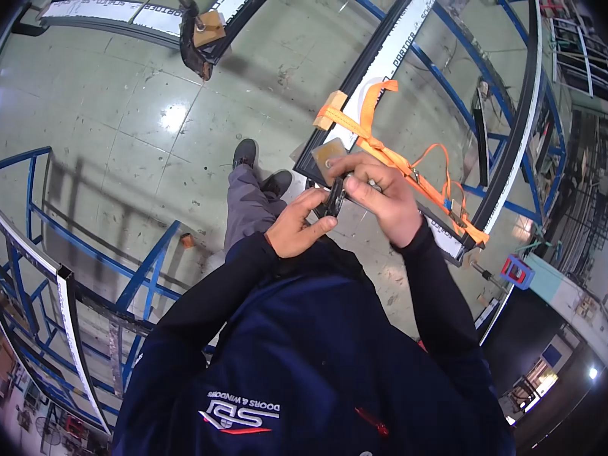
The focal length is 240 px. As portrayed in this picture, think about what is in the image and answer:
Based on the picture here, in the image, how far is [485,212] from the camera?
60.5cm

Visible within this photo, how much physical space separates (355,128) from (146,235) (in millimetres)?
1385

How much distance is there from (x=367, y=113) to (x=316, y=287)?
0.325 meters

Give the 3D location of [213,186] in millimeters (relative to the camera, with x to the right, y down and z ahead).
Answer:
(-498, -228, 1209)

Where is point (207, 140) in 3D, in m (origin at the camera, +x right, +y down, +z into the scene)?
(-0.508, -0.463, 1.102)

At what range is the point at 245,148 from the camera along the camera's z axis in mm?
1108

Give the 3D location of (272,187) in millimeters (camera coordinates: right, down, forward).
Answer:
(-165, -210, 1213)

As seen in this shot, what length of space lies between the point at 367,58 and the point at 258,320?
50.9 centimetres

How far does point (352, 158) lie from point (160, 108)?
1211mm

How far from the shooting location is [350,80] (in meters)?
0.407

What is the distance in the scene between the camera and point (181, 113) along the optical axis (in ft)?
3.317

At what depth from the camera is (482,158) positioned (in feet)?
4.059

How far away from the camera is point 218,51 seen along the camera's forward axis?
339 mm

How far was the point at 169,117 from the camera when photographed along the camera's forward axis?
1.000 metres

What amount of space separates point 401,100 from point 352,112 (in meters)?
1.142

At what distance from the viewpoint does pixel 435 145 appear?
4.587 feet

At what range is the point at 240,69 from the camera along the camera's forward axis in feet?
3.265

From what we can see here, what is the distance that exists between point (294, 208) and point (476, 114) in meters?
1.587

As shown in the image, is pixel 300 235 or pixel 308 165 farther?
pixel 308 165
